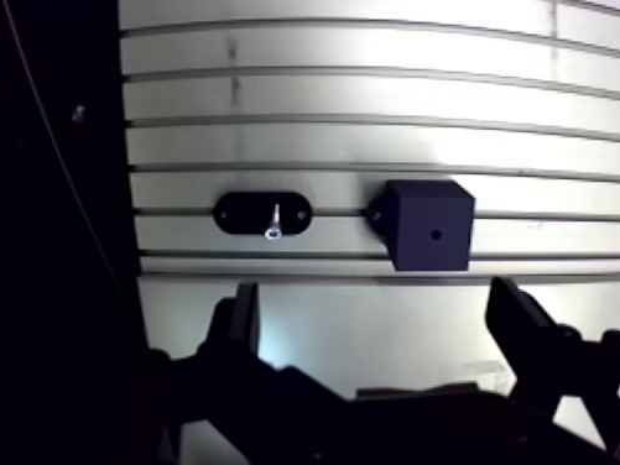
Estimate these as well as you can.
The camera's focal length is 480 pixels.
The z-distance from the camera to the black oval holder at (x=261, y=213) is 0.493 meters.
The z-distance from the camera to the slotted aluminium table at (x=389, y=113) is 0.472 meters.
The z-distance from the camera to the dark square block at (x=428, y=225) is 0.438 meters.
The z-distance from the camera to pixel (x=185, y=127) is 0.479 meters.
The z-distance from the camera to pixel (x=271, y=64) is 0.458 meters.
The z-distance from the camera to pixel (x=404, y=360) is 0.556 meters.
